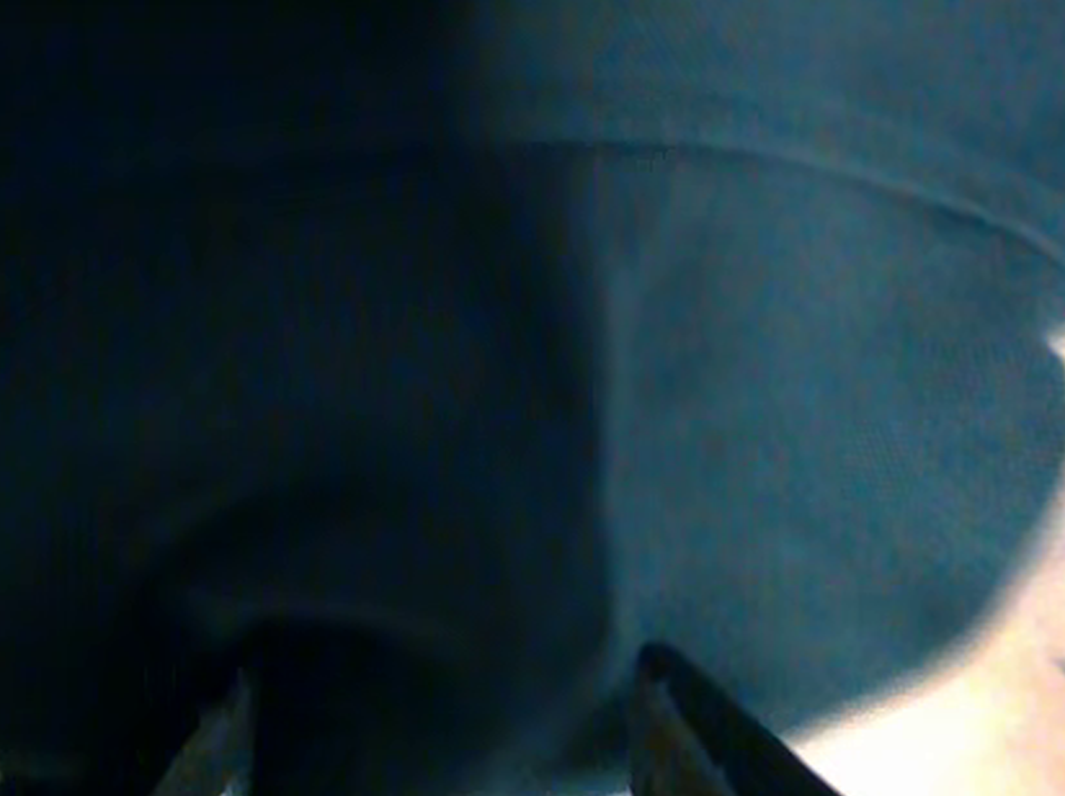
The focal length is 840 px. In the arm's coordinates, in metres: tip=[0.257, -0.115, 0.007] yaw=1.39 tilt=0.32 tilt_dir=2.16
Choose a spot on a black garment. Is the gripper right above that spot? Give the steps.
Black garment: pixel (372, 307)
Where the gripper would land: (395, 609)
Offset right in the image ≈ -0.002 m
Offset up in the image ≈ 0.040 m
Image right, in the arm's axes = (cos(yaw), sin(yaw)) = (cos(1.39), sin(1.39)) = (0.180, 0.984)
Image up, in the arm's axes = (-sin(yaw), cos(yaw)) = (-0.984, 0.180)
Move = offset right × image right + offset up × image up = -0.002 × (0.180, 0.984) + 0.040 × (-0.984, 0.180) = (-0.040, 0.005) m
Goal = tip + move = (0.257, -0.115) + (-0.040, 0.005) = (0.217, -0.110) m
Length of the move = √((-0.040)² + 0.005²) = 0.040 m
Lined up (within 0.02 m)? 0.040 ≥ 0.02, so no
